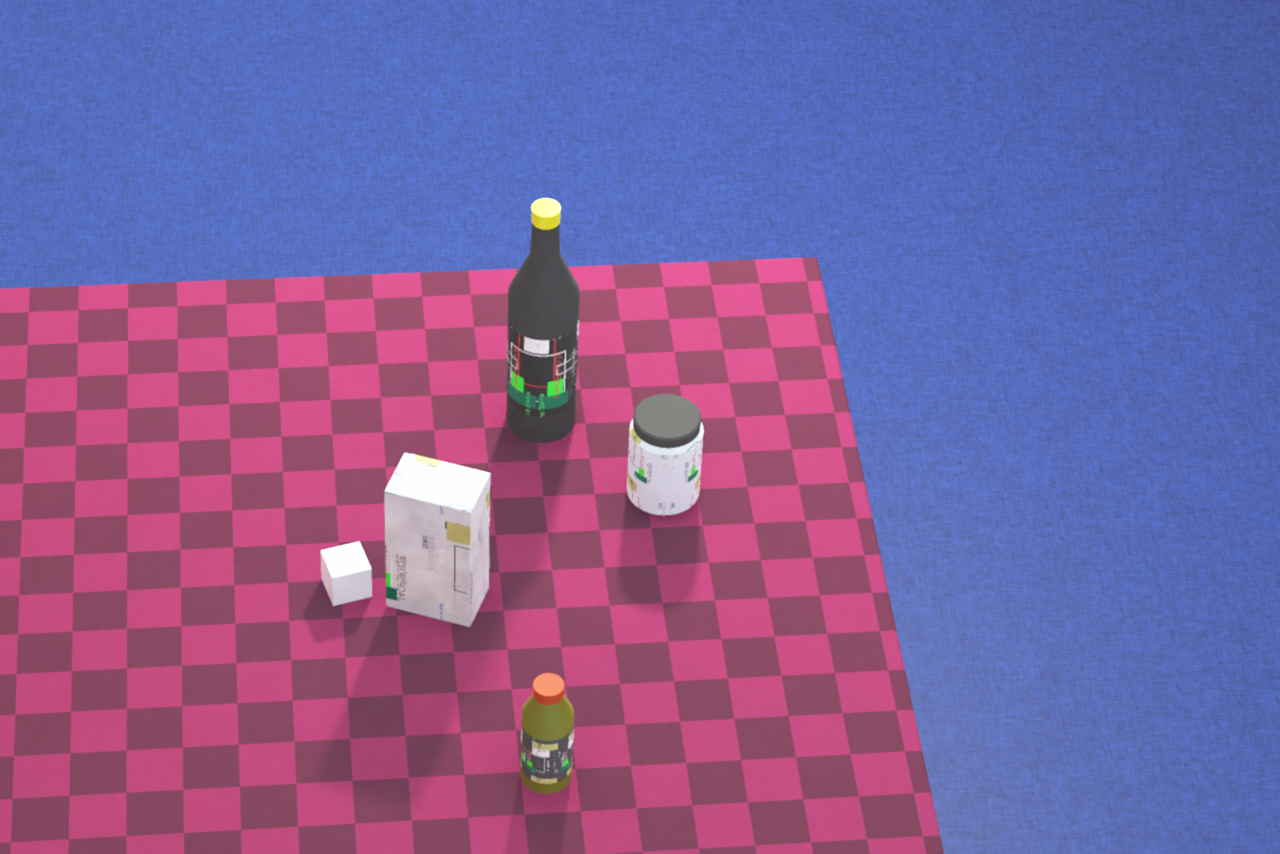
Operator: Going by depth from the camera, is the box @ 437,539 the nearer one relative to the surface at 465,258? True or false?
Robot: true
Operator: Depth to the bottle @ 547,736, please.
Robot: 3.42m
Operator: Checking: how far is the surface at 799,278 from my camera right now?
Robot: 4.06m
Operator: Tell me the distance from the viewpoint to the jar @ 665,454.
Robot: 3.70m
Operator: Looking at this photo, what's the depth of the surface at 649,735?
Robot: 3.54m
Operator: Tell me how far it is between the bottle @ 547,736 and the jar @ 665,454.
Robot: 0.41m
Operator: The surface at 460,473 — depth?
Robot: 3.56m
